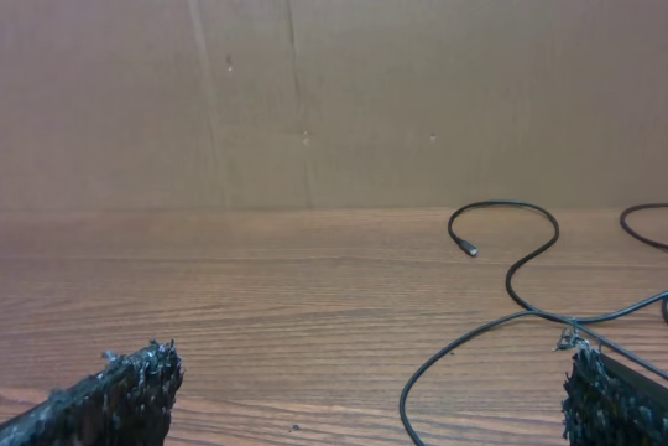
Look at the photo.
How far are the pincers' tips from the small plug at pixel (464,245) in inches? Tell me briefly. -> 17.0 inches from the fingertips.
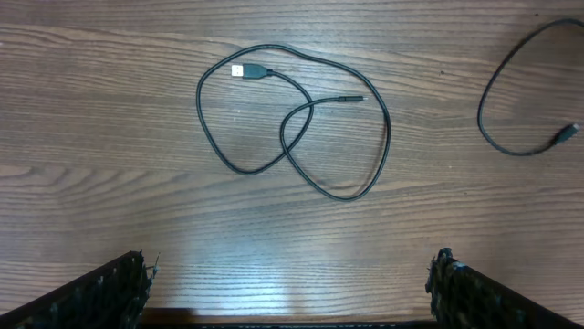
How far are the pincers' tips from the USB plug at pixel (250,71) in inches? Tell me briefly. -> 11.5 inches from the fingertips.
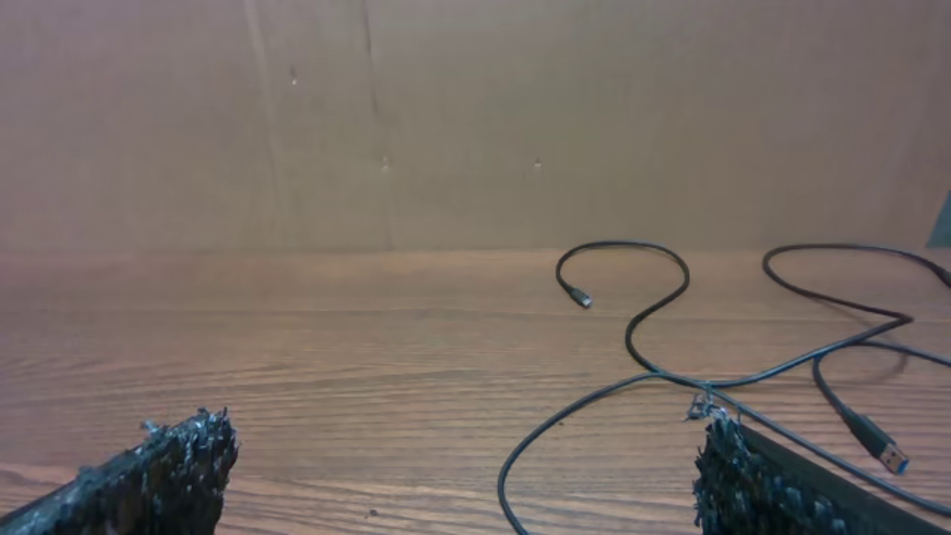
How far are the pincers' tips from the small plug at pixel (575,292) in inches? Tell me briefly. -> 17.3 inches from the fingertips.
